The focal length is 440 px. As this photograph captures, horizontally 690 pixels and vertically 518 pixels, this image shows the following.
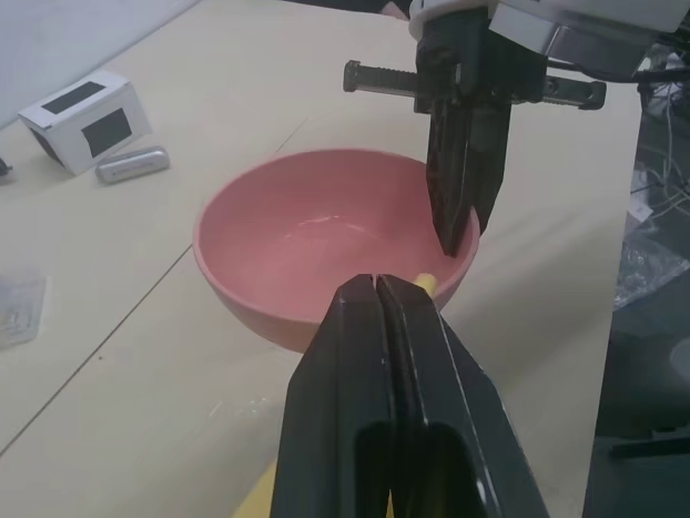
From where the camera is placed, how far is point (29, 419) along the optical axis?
0.326 m

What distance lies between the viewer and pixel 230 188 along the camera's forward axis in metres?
0.216

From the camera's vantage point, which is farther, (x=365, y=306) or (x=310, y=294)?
(x=310, y=294)

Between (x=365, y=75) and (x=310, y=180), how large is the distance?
2.70 inches

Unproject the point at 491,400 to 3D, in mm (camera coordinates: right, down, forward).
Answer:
(21, 20, 61)

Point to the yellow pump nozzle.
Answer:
(424, 285)

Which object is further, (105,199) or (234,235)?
(105,199)

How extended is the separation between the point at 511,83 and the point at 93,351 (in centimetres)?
36.2

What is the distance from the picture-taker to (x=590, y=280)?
36.5cm

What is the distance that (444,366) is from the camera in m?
0.064

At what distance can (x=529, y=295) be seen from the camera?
361mm

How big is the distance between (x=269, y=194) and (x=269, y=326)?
9.0cm

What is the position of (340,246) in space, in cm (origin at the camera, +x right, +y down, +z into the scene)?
(-0.3, -0.6, 22.9)

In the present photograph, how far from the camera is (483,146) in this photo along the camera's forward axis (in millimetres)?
186

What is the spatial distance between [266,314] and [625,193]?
414 mm

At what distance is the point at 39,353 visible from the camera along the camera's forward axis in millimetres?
362

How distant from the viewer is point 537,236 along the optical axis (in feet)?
1.306

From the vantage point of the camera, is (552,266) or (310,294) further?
(552,266)
